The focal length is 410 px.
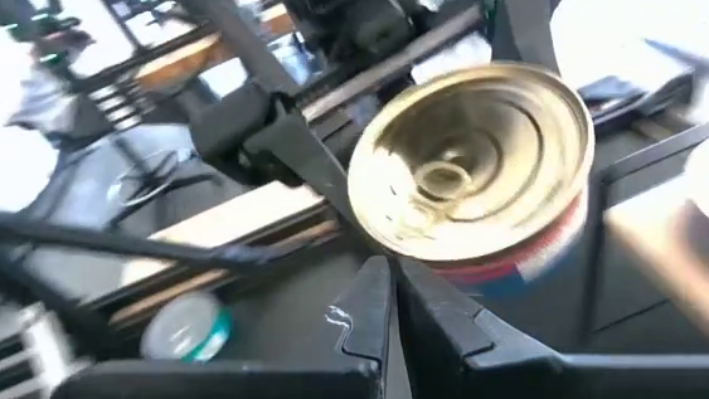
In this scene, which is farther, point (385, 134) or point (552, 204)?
point (385, 134)

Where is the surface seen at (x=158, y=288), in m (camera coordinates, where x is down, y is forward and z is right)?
(0.120, 0.552, -0.264)

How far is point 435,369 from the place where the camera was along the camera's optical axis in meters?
0.071

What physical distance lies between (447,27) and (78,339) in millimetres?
550

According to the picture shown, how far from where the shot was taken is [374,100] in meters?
0.201

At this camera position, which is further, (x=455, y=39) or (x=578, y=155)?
(x=455, y=39)

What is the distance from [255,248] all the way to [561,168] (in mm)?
456

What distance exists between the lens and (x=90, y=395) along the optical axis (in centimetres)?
3.4

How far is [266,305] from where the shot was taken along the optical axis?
490mm

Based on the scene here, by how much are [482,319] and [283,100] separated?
0.151m

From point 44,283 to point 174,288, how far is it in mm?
140

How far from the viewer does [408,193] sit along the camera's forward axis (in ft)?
0.535

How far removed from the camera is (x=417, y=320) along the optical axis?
81 mm

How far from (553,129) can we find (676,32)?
2.393 meters

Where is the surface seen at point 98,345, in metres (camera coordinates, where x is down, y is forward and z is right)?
(0.186, 0.520, -0.325)

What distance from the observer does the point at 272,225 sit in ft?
1.804

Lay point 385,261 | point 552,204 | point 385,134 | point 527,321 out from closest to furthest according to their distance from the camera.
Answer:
point 385,261
point 552,204
point 385,134
point 527,321

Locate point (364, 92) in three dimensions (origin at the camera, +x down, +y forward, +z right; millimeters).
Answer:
(-51, 196, 5)

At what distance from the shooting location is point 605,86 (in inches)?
20.84

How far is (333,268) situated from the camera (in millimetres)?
493

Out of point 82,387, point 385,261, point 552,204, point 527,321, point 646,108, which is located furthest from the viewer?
point 646,108

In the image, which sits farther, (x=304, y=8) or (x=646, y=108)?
(x=646, y=108)

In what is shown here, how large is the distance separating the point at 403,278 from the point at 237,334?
0.429 metres
